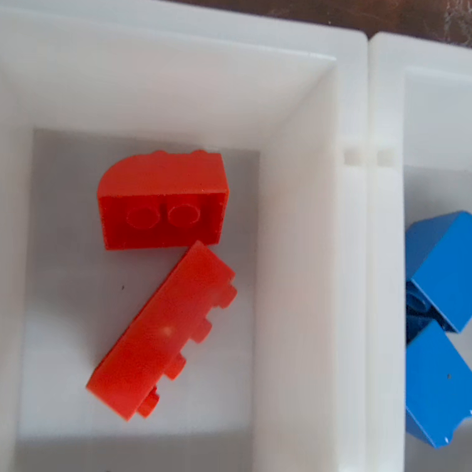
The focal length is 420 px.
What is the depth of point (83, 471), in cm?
17.4
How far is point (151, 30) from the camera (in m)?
0.113
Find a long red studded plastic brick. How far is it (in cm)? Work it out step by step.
Pixel: (144, 355)
Edge pixels: (111, 407), (220, 259)
Span in the image = sqrt((220 - 111)**2 + (407 - 259)**2) = 184 px
True span ~ 6.3 cm
Depth = focal length * true span / span in the image = 420 * 6.3 / 184 = 14.4 cm
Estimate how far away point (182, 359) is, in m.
0.159
